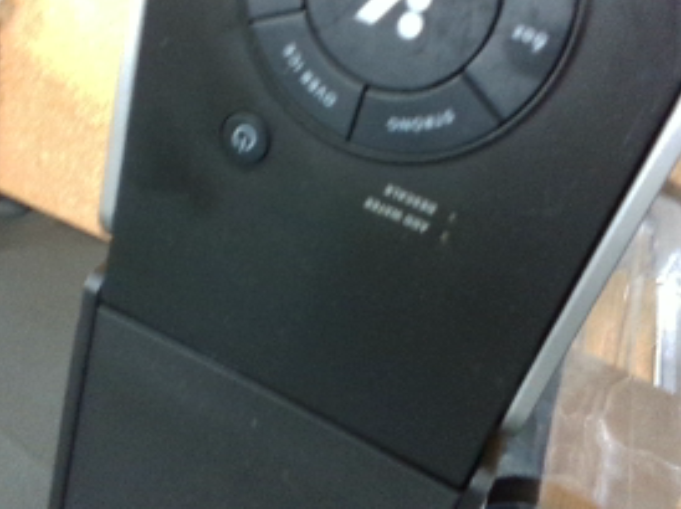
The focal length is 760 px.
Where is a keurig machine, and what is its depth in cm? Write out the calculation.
Location: (319, 212)
Opposite edges: (103, 211), (644, 211)
Size in the image = 644 - 103 = 541 px
True size ≈ 12.9 cm
Depth = focal length · true size / size in the image = 760 · 12.9 / 541 = 18.1 cm
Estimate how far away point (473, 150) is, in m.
0.154
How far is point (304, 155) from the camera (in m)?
0.169
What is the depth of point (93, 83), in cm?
56.5
